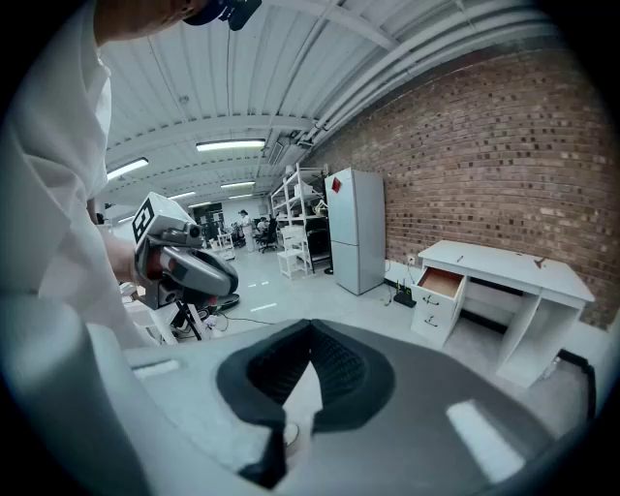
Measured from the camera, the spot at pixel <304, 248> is 273 centimeters away.
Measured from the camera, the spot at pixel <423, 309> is 96 centimeters away.
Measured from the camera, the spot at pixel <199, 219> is 482 centimeters away.
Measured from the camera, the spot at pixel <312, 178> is 305 centimeters away.
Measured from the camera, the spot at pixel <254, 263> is 376 centimeters away.
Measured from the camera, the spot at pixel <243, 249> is 541 centimeters away.
